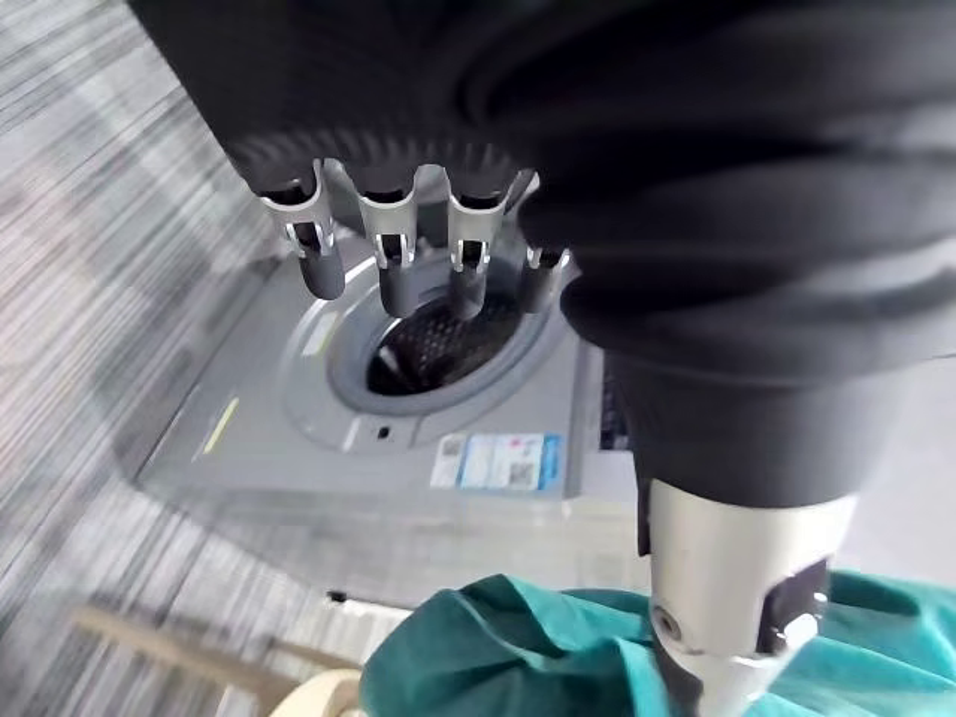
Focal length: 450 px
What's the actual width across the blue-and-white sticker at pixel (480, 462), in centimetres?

Approx. 5.6 cm

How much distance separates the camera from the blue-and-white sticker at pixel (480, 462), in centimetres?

Approx. 45.9 cm

